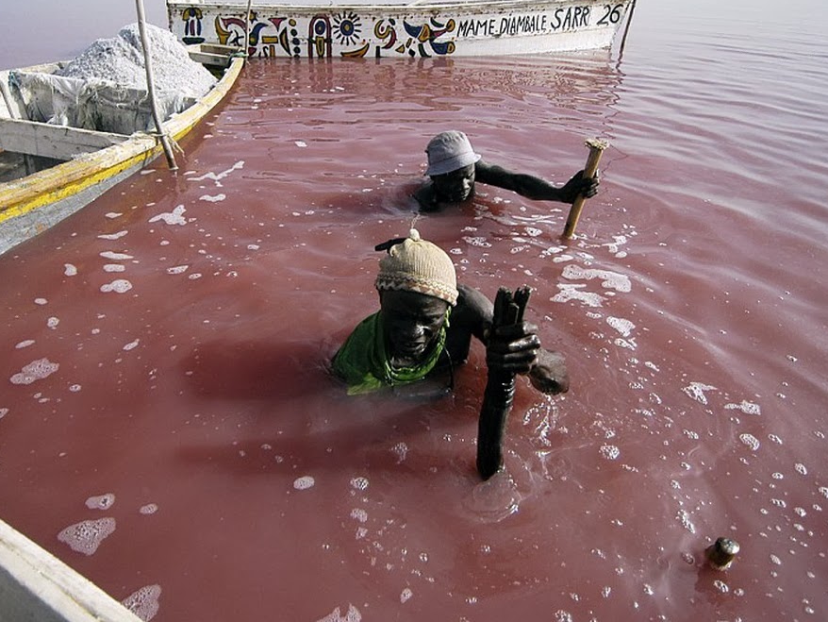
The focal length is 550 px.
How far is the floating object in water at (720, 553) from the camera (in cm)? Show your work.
Opposite edges: (705, 551), (739, 551)
Actual size ~ 13.0 cm
Size in the image = 739 - 705 = 34 px
Depth = focal length * actual size / size in the image = 550 * 13.0 / 34 = 210.3 cm
